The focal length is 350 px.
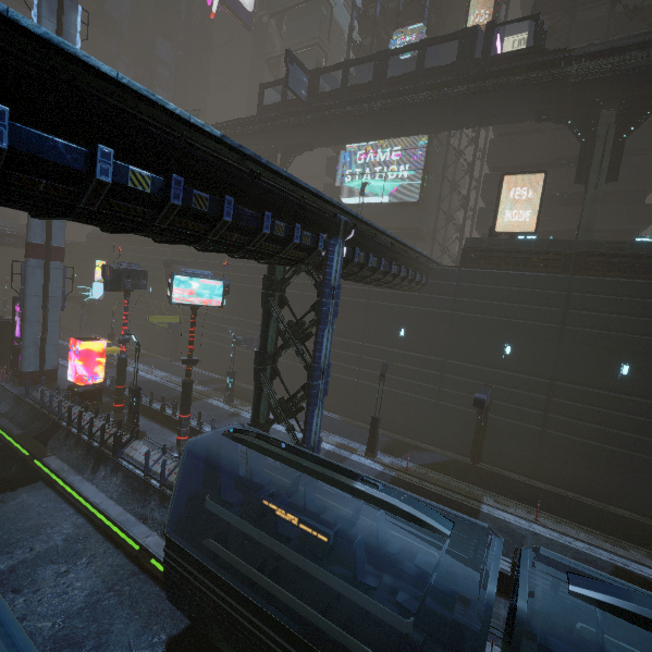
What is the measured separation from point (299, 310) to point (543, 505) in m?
20.3

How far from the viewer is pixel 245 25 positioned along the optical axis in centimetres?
5017

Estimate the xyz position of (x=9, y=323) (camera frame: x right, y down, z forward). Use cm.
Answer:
(-2577, -19, 2801)

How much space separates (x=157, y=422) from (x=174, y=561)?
535 inches

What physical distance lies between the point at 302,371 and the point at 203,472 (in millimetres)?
18505

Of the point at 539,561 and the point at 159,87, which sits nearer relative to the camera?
the point at 539,561

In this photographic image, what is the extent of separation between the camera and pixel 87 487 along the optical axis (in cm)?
1512

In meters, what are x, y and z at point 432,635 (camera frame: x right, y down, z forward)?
(1.99, 5.78, 6.57)

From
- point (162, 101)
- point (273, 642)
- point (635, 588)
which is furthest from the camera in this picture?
point (635, 588)

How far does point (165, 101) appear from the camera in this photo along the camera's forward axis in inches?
225

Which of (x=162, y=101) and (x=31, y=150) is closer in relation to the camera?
(x=31, y=150)

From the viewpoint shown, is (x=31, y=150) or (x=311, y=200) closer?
(x=31, y=150)

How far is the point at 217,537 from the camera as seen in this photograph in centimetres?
960

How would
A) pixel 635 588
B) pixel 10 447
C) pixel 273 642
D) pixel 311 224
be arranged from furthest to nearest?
pixel 10 447, pixel 635 588, pixel 311 224, pixel 273 642

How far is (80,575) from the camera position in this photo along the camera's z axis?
11.6 meters

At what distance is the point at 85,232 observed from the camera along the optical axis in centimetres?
7620

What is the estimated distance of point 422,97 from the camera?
79.5ft

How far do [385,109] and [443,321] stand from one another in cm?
1636

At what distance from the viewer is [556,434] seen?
19.9 meters

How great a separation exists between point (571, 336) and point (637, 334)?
2.77 metres

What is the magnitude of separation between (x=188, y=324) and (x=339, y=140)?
23.3 m

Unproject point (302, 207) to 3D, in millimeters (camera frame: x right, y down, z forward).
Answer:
(-696, -3405, 9960)

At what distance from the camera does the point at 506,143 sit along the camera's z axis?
99.7 ft
